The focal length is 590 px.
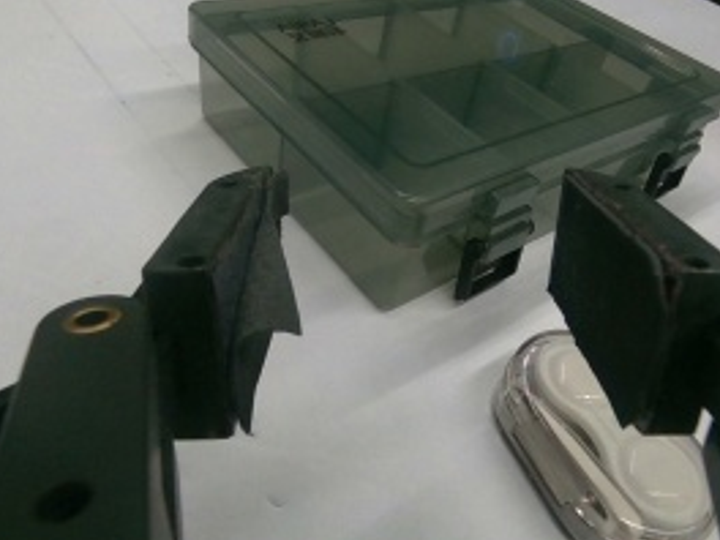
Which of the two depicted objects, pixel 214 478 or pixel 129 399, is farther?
pixel 214 478

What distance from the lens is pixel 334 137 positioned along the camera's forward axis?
6.90 inches

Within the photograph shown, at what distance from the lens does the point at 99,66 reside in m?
0.27

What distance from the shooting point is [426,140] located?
180 millimetres

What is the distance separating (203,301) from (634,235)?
62mm

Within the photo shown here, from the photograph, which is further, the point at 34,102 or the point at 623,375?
the point at 34,102

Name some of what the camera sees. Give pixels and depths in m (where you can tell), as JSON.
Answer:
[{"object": "box", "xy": [451, 118]}, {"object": "oval case", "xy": [606, 459], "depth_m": 0.144}]

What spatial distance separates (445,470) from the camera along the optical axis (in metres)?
0.15

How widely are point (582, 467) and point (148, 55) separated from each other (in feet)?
0.84

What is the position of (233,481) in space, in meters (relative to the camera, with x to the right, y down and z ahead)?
(-0.030, 0.051, 0.145)

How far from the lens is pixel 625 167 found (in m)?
0.23

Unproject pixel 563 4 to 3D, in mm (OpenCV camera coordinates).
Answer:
(107, -140, 301)

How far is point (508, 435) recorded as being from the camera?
0.524ft

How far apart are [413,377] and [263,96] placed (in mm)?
103

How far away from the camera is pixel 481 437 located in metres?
0.16

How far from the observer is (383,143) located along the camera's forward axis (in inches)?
6.89

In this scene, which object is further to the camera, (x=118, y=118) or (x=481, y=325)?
(x=118, y=118)

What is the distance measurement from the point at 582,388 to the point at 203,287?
119mm
